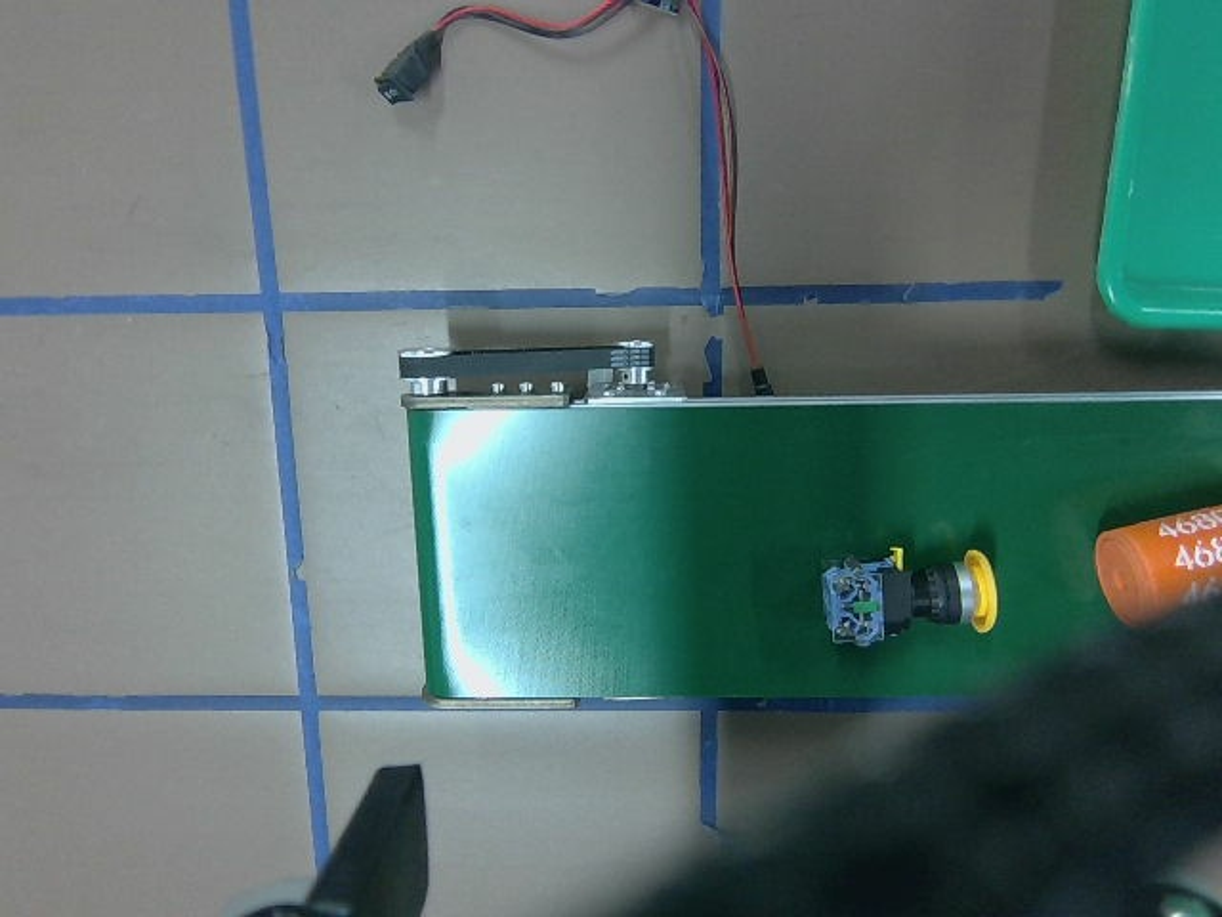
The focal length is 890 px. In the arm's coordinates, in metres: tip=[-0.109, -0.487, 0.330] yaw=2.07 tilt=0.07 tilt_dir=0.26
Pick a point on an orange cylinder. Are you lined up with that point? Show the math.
Orange cylinder: at (1159, 564)
Spot straight below the gripper: (654, 482)
Gap right in the image ≈ 0.227 m
Gap up in the image ≈ -0.036 m
Image right, in the arm's axes = (cos(yaw), sin(yaw)) = (cos(2.07), sin(2.07)) = (-0.479, 0.878)
Image up, in the arm's axes = (-sin(yaw), cos(yaw)) = (-0.878, -0.479)
Move = gap right × image right + gap up × image up = 0.227 × (-0.479, 0.878) + (-0.036) × (-0.878, -0.479) = (-0.077, 0.217) m
Goal = tip + move = (-0.109, -0.487) + (-0.077, 0.217) = (-0.186, -0.270) m
Length of the move = √((-0.077)² + 0.217²) = 0.230 m
Lined up (within 0.02 m)? 0.230 ≥ 0.02, so no
